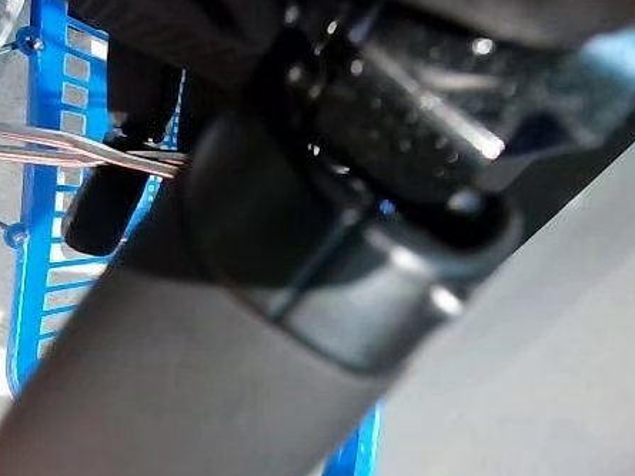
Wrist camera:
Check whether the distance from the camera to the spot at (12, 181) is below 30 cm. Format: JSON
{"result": false}

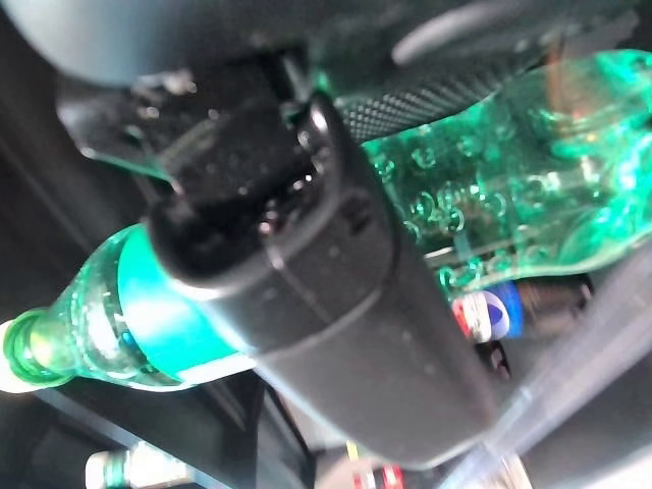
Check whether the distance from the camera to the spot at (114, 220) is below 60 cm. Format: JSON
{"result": true}

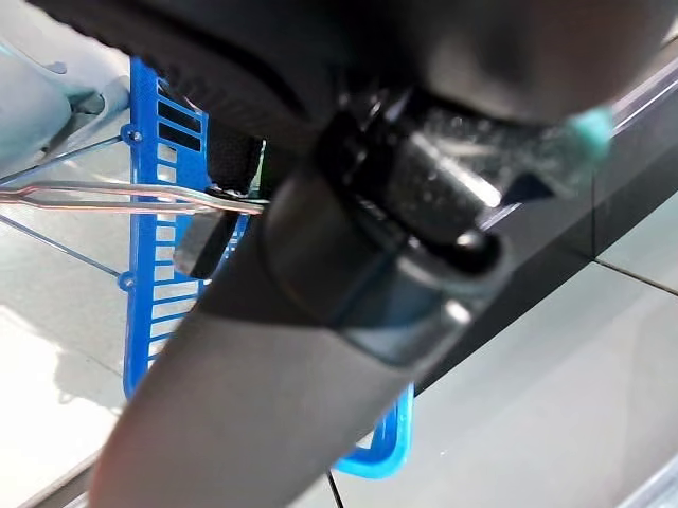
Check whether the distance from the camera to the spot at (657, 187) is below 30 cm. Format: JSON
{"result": false}

